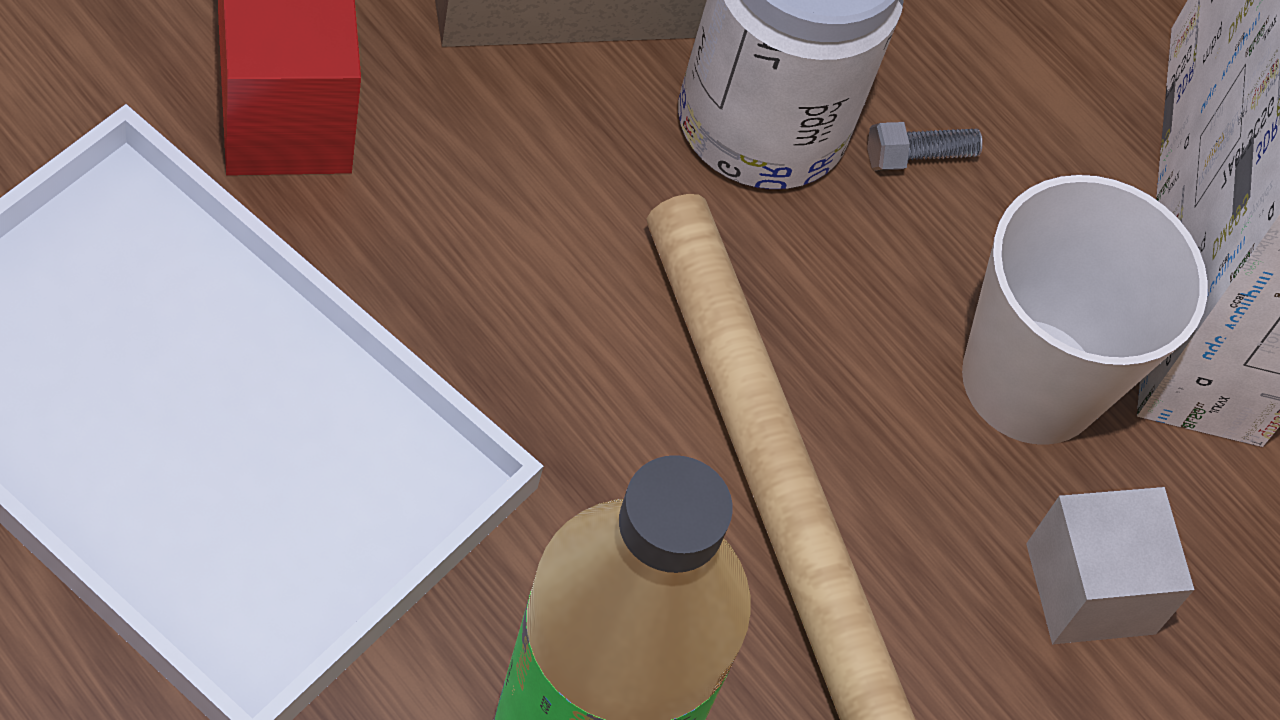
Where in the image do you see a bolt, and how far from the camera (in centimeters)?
[917, 144], 99.1 centimeters

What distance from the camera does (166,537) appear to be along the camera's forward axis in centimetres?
86.8

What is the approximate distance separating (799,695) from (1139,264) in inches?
8.26

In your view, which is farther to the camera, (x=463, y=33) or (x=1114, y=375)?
(x=463, y=33)

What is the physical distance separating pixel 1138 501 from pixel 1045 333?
0.076 m

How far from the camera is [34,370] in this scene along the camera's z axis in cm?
89.2

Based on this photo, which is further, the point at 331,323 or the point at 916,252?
the point at 916,252

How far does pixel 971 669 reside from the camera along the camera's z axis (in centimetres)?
89.5

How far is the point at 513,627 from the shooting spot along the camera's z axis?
2.870 feet

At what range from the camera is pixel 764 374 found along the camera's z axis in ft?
2.999

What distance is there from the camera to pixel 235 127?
92.1 cm

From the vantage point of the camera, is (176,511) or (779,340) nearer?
(176,511)

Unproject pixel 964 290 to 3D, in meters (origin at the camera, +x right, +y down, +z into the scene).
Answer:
(0.130, -0.028, 0.977)

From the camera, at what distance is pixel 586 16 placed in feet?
3.253

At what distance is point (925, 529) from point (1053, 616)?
0.058 metres

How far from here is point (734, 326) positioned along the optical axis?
92.1 centimetres

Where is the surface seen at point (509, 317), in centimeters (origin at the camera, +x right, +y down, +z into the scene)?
(-5.0, -1.6, 93.7)

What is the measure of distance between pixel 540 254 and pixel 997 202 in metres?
0.193

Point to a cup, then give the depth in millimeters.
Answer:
(1085, 296), 951 millimeters
